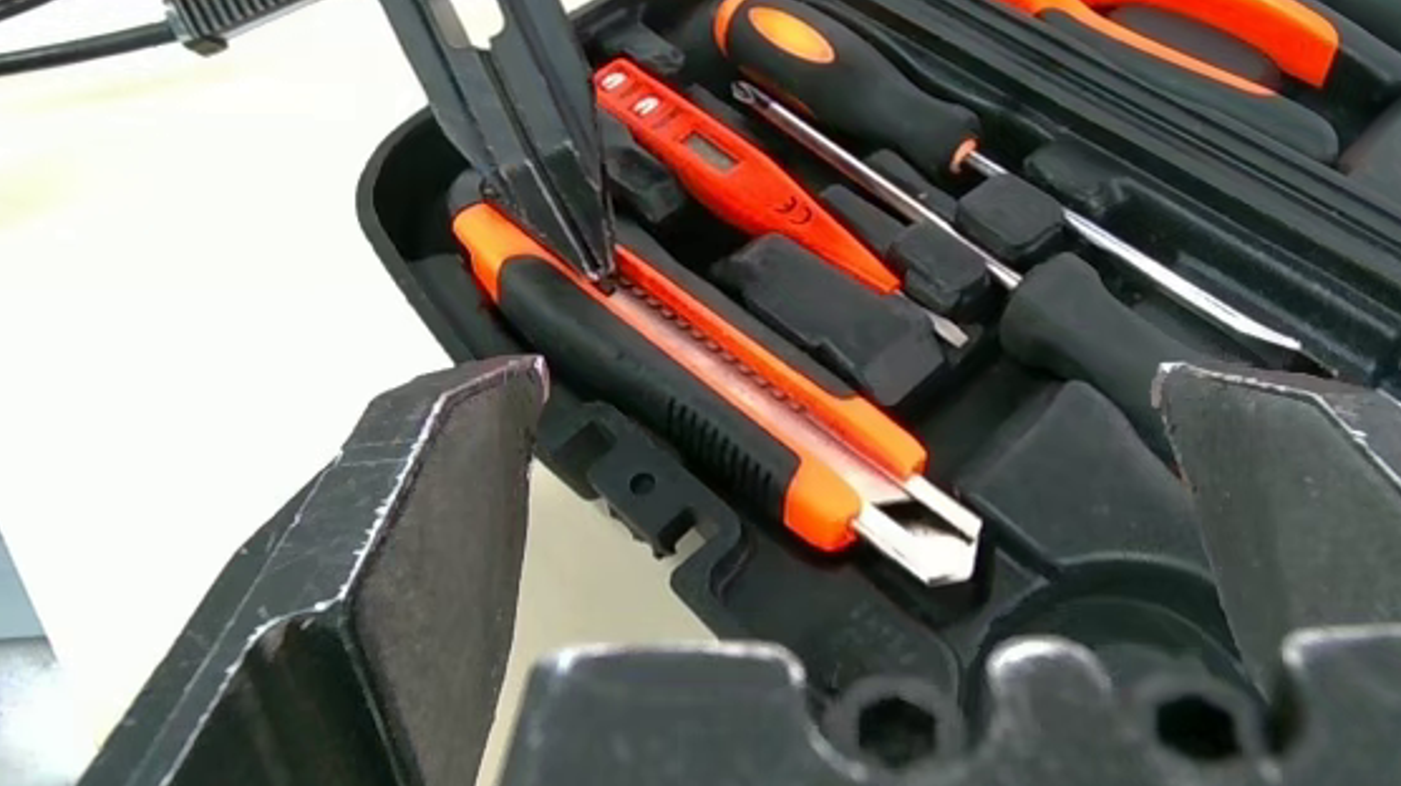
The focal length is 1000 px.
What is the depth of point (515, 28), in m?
0.195
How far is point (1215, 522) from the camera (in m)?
0.091
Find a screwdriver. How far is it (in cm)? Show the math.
Location: (724, 170)
Endpoints: (720, 218), (769, 157)
Size in the image = √((769 − 720)² + (218 − 157)²) = 78 px
Real size ≈ 1.9 cm
Depth = focal length × real size ÷ size in the image = 1000 × 1.9 ÷ 78 = 24.4 cm
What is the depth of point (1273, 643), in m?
0.081
